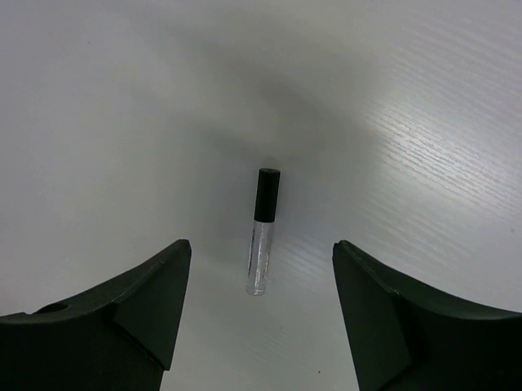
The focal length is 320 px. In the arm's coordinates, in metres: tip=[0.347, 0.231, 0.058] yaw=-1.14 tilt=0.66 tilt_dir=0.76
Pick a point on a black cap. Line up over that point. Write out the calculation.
Black cap: pixel (269, 177)
Spot straight below the gripper: (288, 206)
Gap right in the picture ≈ -0.010 m
Gap up in the picture ≈ 0.021 m
Picture right, in the arm's axes = (cos(yaw), sin(yaw)) = (cos(-1.14), sin(-1.14)) = (0.418, -0.909)
Picture up, in the arm's axes = (-sin(yaw), cos(yaw)) = (0.909, 0.418)
Move = gap right * picture right + gap up * picture up = -0.010 * (0.418, -0.909) + 0.021 * (0.909, 0.418) = (0.015, 0.018) m
Target = tip + move = (0.347, 0.231) + (0.015, 0.018) = (0.362, 0.249) m
Length of the move = sqrt(0.015^2 + 0.018^2) = 0.023 m
Lined up to begin with (within 0.02 m)? 0.023 >= 0.02, so no
